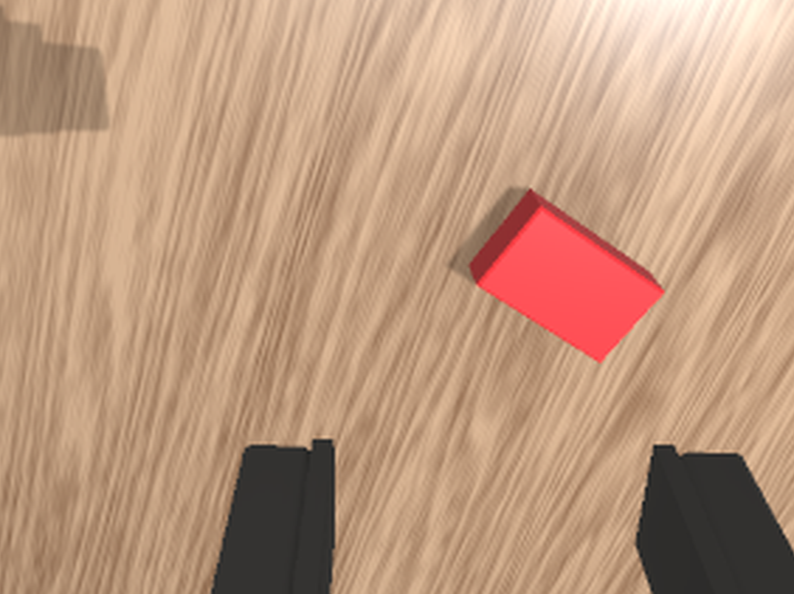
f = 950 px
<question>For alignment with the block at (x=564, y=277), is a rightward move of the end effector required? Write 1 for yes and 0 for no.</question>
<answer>1</answer>
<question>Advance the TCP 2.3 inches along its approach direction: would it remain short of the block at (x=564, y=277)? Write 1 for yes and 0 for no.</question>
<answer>1</answer>
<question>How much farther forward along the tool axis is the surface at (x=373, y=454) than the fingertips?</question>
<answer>~5.7 inches</answer>
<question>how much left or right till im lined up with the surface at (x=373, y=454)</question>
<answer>left by 0.7 inches</answer>
